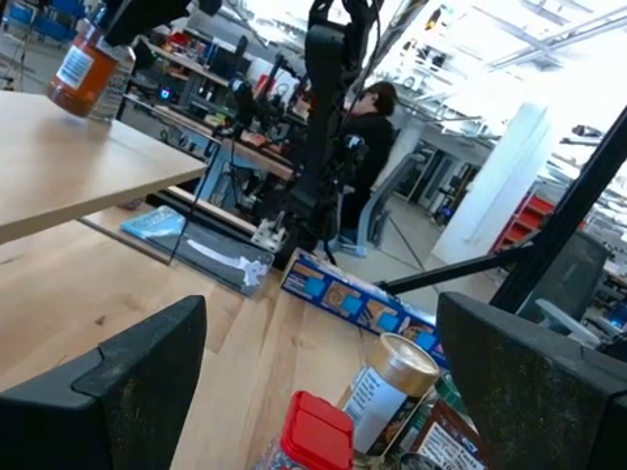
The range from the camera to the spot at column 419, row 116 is 4673 mm.
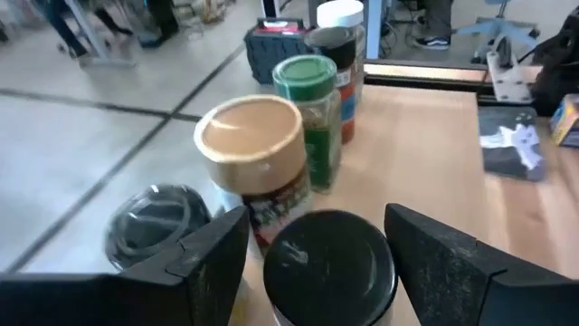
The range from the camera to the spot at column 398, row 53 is 2180 mm.
